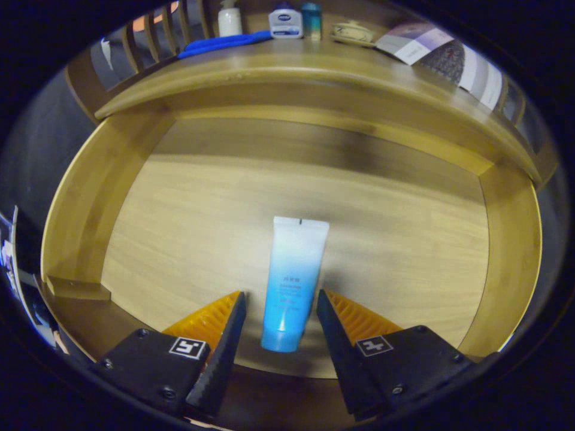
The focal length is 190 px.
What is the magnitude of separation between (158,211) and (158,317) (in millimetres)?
135

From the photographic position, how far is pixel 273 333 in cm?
11.5

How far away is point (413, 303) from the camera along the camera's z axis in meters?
0.142

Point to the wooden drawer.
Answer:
(85, 197)

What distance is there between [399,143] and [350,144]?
0.075 meters

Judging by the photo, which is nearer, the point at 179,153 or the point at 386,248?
the point at 386,248

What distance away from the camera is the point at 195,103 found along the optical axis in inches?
7.80

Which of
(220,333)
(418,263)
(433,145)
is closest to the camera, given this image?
(220,333)

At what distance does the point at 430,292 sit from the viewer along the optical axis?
144mm

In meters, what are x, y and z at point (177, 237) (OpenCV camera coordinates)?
(-0.111, 0.026, 0.171)

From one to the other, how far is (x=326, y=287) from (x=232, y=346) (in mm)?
98

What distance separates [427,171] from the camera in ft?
0.654

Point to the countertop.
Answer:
(314, 66)

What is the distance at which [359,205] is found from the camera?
7.23 inches

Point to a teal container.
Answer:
(311, 18)

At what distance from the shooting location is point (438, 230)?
170 mm

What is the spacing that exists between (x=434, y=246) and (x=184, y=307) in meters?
0.268

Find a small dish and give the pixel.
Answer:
(352, 30)

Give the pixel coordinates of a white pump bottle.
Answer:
[229,18]

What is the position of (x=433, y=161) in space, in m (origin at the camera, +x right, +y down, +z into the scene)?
(0.210, -0.090, 0.205)

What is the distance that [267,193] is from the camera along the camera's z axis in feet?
0.626

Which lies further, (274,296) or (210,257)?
(210,257)

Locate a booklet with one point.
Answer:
(475, 76)
